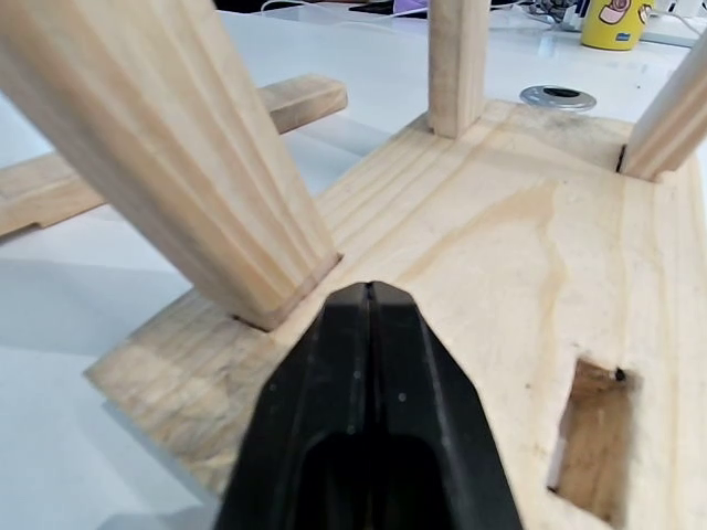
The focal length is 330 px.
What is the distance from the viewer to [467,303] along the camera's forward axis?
107 mm

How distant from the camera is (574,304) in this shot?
0.106 metres

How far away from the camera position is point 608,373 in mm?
91

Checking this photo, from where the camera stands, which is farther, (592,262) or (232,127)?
(592,262)

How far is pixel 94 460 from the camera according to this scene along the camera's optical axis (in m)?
0.095

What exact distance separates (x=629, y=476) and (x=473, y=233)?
8.6cm

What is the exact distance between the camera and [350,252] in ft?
0.409

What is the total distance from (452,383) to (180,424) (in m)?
0.066

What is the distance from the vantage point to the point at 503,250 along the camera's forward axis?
12.4 centimetres

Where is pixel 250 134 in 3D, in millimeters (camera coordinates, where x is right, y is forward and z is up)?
(-26, 82, 36)

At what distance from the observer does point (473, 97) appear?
0.188 m

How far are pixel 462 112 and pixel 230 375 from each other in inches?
6.85

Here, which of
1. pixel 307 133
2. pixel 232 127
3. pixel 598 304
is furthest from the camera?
pixel 307 133

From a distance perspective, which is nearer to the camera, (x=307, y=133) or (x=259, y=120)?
(x=259, y=120)

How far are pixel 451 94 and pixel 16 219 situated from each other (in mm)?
232

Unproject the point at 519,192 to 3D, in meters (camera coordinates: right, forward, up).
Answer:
(0.072, 0.150, 0.040)

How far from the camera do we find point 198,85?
0.071m

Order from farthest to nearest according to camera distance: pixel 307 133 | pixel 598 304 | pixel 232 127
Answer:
1. pixel 307 133
2. pixel 598 304
3. pixel 232 127

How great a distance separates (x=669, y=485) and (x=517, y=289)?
5.9 centimetres

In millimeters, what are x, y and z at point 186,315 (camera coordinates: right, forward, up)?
(-55, 107, -11)

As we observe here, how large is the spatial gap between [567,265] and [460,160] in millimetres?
82

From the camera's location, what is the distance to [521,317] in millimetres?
102
